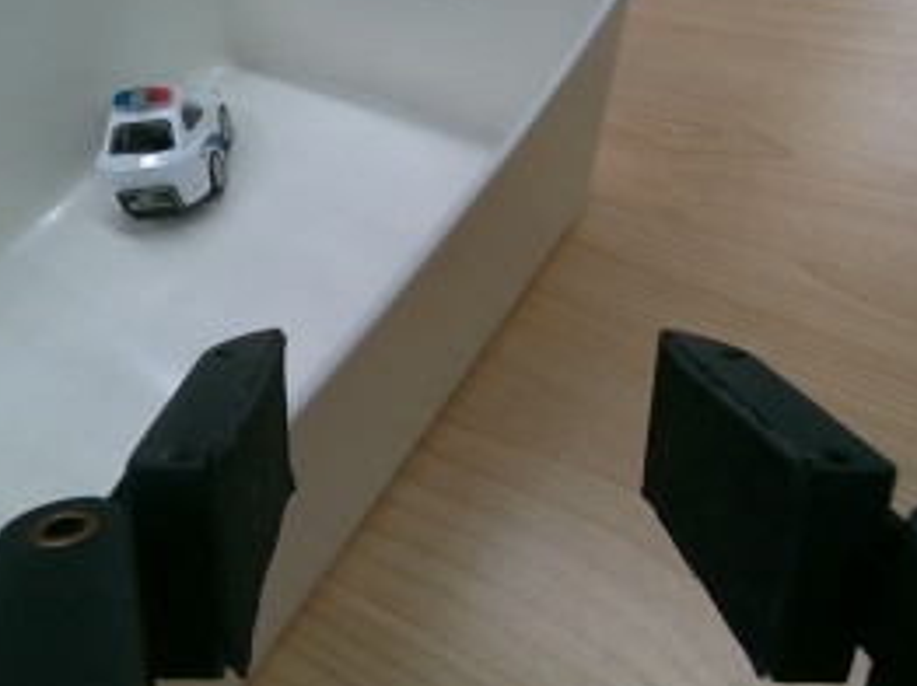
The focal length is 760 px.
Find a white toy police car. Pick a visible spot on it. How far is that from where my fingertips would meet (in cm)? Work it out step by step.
Where the fingertips would meet: at (464, 390), depth ~ 11.2 cm
White toy police car: at (162, 162), depth ~ 26.4 cm
Ahead = object depth - fingertip depth = 26.4 - 11.2 = 15.2 cm
Right of the fingertips ~ -9.3 cm
Down from the fingertips ~ -7.0 cm
Total distance = sqrt(ahead**2 + right**2 + down**2) = sqrt(15.2**2 + (-9.3)**2 + (-7.0)**2) = 19.1 cm
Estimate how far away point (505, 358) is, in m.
0.237
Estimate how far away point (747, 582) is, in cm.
7.8
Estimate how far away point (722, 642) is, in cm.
18.4
